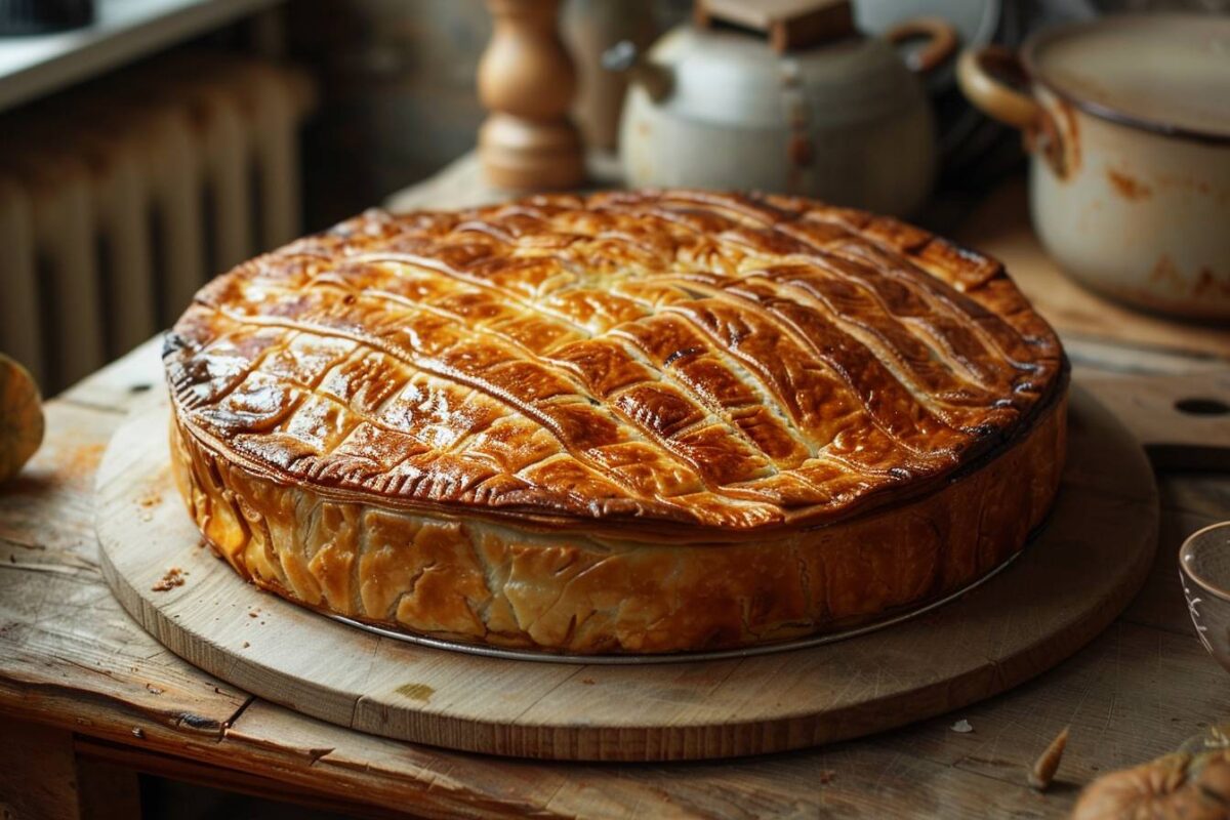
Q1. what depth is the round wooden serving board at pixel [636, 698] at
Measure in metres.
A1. 0.713 metres, roughly.

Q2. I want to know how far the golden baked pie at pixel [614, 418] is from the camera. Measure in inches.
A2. About 29.7 inches.

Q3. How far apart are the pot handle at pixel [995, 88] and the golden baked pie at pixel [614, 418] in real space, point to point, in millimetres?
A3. Somewhere around 338 millimetres.

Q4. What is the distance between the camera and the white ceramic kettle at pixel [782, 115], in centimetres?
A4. Its depth is about 105.2 centimetres.

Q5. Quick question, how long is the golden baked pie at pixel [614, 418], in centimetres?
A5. Maybe 31.0 centimetres.

